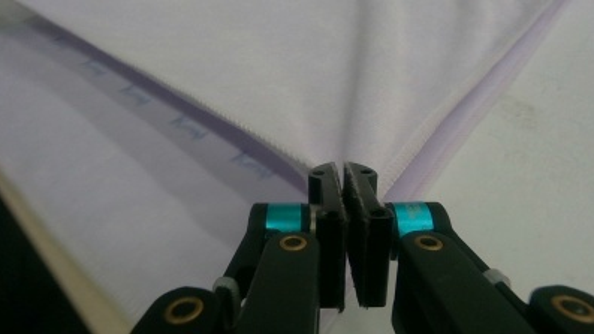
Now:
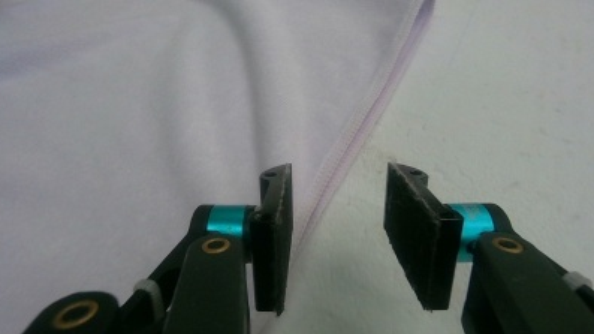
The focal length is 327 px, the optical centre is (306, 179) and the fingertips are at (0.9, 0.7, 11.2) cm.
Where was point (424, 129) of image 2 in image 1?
[558, 89]
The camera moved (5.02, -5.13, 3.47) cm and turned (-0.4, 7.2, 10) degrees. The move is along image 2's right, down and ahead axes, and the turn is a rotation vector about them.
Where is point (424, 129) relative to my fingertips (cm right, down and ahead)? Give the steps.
Same point in image 1: (558, 89)
Lens distortion: small
Without the rotation = (558, 89) rotated by (0.4, -7.2, -10) degrees = (481, 58)
Disparity in y = 58 - 129 = -71 px
Pixels from centre = 58 - 179 = -121 px
Depth = (focal length * move down - pixels from centre * move ahead) / disparity = (327 * (-5.13) - (-121) * 3.47) / (-71) = (-1677.51 - (-419.87)) / (-71) = -1257.64 / (-71) = 17.7 cm
Right of the camera = (x - centre x) * depth / focal length = (424 - 306) * 17.7 / 327 = 6.4 cm
Down from the camera = (y - centre y) * depth / focal length = (129 - 179) * 17.7 / 327 = -2.7 cm
Offset = (right, down, depth) - fingertips = (6.4, -2.7, 17.7) - (0.9, 0.7, 11.2) = (5.5, -3.4, 6.5) cm
Would closing now pinch that exact spot? no
